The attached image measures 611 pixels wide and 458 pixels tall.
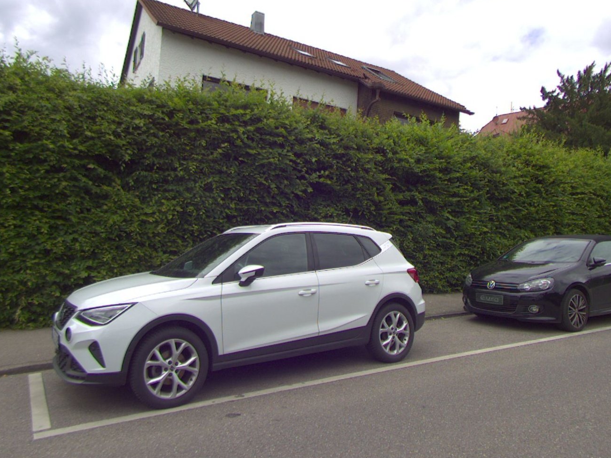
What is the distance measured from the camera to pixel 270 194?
9341 mm

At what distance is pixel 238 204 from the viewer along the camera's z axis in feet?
27.5

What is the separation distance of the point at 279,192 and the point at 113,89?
3.38m

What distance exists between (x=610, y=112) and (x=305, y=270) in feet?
118

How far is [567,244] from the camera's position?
31.3 feet

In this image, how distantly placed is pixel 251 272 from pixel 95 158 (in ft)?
16.3

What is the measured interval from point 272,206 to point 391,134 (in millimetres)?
4030

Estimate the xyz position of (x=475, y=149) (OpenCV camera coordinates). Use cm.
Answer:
(440, -197, 1207)

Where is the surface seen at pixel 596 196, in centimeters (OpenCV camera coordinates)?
(896, -99, 1451)

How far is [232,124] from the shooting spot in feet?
27.5

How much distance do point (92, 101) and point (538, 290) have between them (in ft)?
24.8

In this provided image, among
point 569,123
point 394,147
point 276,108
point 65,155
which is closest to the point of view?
point 65,155

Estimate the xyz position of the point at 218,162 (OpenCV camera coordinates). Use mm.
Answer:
(-1587, -1176, 8412)

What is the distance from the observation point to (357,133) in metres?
10.1

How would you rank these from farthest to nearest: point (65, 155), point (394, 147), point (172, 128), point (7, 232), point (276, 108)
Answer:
point (394, 147) → point (276, 108) → point (172, 128) → point (65, 155) → point (7, 232)

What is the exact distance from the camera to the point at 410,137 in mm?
11371

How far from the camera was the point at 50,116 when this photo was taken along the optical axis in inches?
279

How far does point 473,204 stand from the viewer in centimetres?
1169

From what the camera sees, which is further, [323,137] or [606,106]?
[606,106]

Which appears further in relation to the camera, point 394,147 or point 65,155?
point 394,147

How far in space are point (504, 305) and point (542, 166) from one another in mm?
7495

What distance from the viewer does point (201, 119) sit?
8411mm
